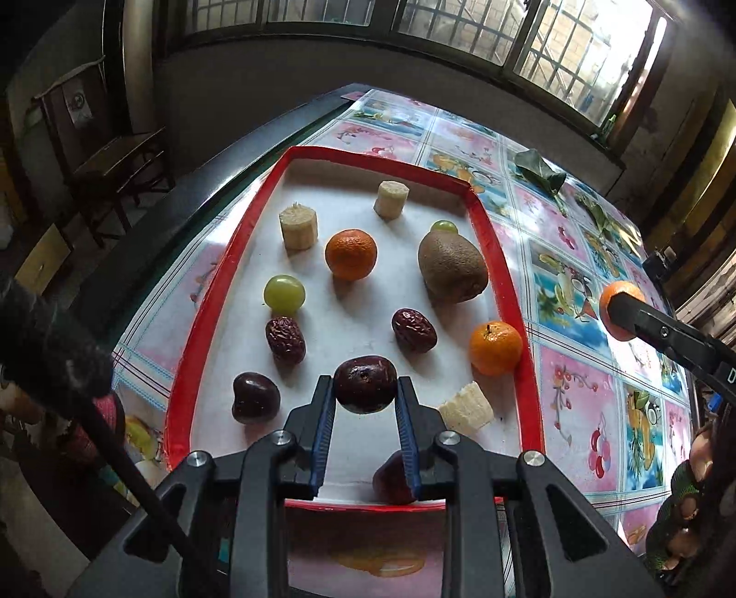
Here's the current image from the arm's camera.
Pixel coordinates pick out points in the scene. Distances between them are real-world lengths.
| Euclidean pixel column 414, row 397–pixel column 309, row 250 | 14.8 cm |
| Euclidean pixel column 219, row 438–pixel column 199, row 163 | 193.4 cm |
| Euclidean pixel column 363, row 529–pixel column 528, row 93 | 152.2 cm |
| which farther pixel column 309, row 250 vs pixel column 528, row 93 | pixel column 528, row 93 |
